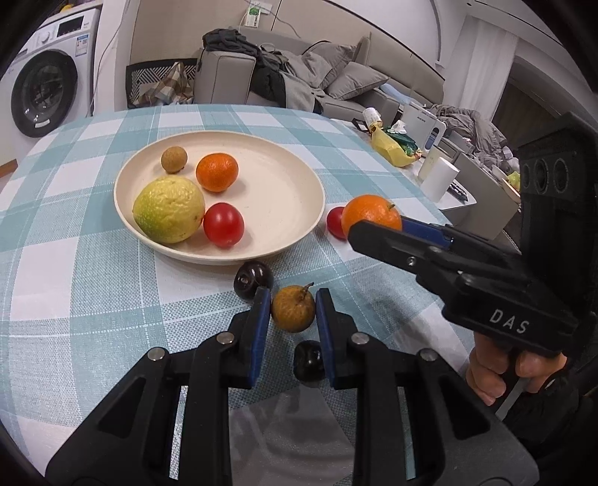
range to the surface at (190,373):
64 millimeters.
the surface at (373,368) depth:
62 millimeters.
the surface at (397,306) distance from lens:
178 millimeters.
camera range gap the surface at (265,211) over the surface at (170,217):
80 millimeters.
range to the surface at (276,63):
977 millimeters.
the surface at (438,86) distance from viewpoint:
2191 millimeters.
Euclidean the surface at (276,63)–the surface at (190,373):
1328 millimeters.
